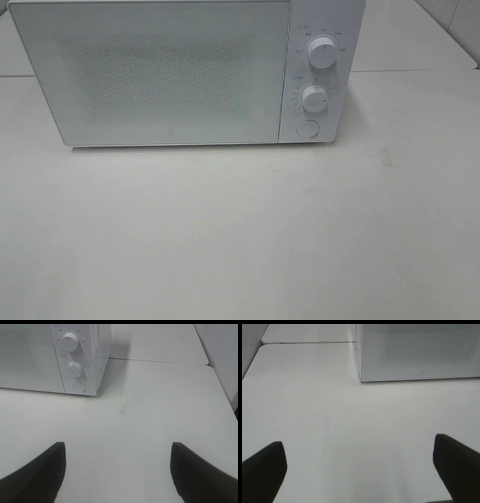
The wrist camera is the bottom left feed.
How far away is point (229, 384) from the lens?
562 millimetres

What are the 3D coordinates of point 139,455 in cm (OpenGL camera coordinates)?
(4.6, -11.1, -41.6)

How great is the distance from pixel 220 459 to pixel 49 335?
0.472 m

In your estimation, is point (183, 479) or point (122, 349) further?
point (122, 349)

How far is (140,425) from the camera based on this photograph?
0.479 meters

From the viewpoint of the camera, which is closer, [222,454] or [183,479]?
[183,479]

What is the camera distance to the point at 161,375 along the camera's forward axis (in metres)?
0.640

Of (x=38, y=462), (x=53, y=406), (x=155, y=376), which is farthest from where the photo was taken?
(x=155, y=376)

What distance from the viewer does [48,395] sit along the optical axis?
1.839ft

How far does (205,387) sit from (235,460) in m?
0.255

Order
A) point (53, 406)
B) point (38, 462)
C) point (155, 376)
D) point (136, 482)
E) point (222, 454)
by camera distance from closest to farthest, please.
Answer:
1. point (38, 462)
2. point (136, 482)
3. point (222, 454)
4. point (53, 406)
5. point (155, 376)

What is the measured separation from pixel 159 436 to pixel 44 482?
0.393m

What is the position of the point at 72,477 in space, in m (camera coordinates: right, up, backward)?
(-0.093, -0.145, -0.381)

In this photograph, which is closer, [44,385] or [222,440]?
[222,440]

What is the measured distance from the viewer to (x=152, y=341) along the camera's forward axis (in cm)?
81.9

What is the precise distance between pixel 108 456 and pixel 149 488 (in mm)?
109

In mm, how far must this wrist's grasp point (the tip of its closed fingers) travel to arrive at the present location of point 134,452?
312

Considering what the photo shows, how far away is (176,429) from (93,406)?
0.233 m

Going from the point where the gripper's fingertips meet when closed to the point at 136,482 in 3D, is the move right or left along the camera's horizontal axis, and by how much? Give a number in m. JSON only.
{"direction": "right", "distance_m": 0.036}

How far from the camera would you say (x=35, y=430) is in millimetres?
468

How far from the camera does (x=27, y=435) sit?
1.495ft

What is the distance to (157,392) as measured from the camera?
1.885 ft

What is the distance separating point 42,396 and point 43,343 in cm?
17.1

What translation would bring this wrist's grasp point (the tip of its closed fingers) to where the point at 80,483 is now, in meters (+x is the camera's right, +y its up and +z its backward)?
(-0.076, -0.123, -0.251)

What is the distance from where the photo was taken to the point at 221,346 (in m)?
0.630

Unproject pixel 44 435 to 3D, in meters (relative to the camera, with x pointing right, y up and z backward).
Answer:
(-0.181, -0.072, -0.455)

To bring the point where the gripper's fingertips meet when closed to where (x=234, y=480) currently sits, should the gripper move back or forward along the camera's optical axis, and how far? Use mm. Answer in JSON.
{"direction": "back", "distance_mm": 43}
